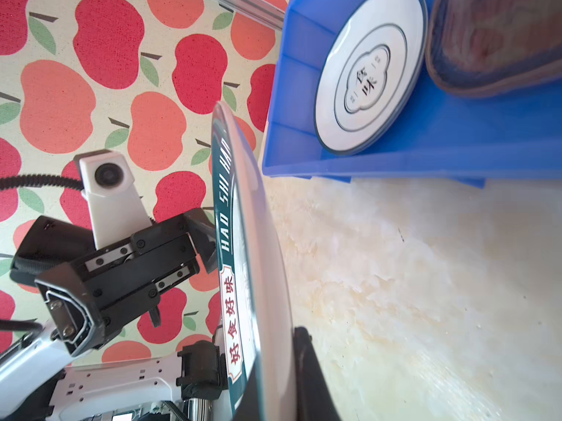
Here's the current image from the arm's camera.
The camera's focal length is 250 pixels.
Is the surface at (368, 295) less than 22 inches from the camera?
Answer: Yes
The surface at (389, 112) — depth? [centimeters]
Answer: Approximately 24.7 centimeters
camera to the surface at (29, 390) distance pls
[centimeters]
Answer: Approximately 34.6 centimeters
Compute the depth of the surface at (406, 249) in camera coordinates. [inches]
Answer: Approximately 9.8 inches
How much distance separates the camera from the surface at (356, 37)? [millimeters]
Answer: Approximately 311 millimeters
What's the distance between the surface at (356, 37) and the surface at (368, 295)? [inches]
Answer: Approximately 11.8 inches
